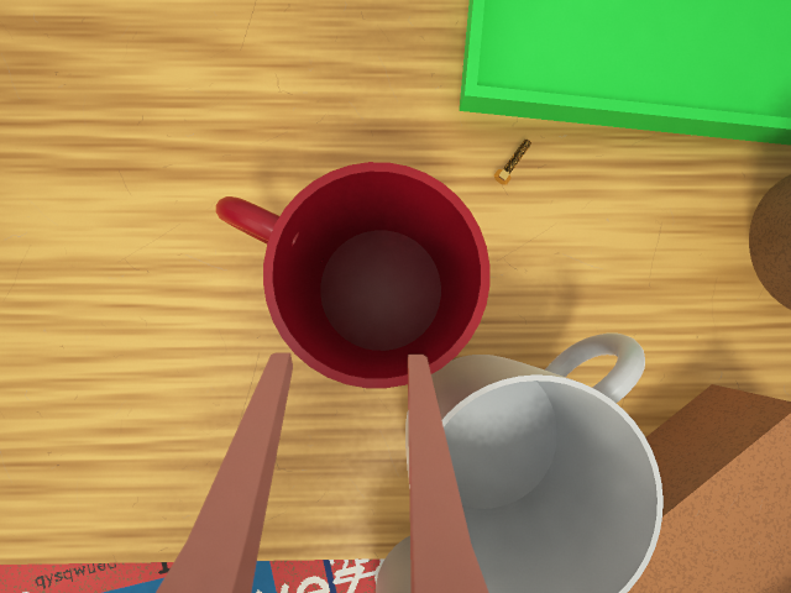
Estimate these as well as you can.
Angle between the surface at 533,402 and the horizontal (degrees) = 0
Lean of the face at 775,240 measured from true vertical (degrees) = 5
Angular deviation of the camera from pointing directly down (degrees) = 2
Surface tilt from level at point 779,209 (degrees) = 85
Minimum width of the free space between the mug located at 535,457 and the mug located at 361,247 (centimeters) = 1.6
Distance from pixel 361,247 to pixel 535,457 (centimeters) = 14.9
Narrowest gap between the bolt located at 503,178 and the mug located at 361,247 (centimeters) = 5.3
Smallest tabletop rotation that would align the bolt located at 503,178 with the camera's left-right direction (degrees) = 54
